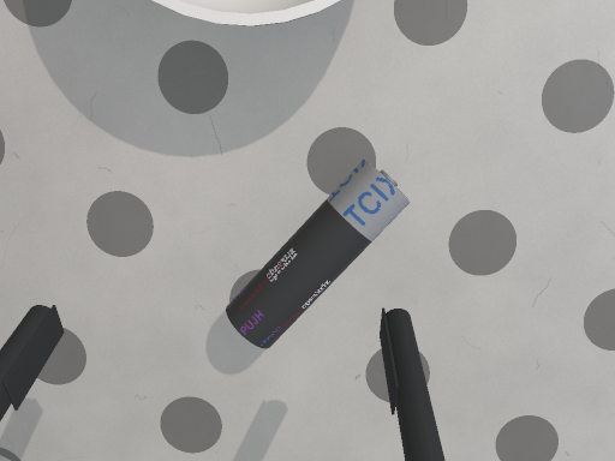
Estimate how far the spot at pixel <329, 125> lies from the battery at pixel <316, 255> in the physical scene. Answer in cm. roughly 4.6 cm
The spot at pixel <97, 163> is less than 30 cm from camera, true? yes
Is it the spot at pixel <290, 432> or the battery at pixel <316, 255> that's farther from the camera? the spot at pixel <290, 432>
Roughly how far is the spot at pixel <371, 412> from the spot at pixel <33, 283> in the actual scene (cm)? roughly 13.6 cm
